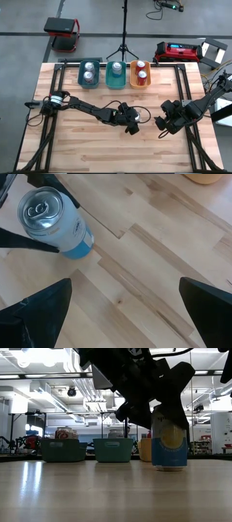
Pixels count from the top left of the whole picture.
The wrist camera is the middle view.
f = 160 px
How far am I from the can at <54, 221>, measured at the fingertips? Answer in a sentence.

Distance from the claw tips to the can at <54, 221> is estimated at 12.2 centimetres.

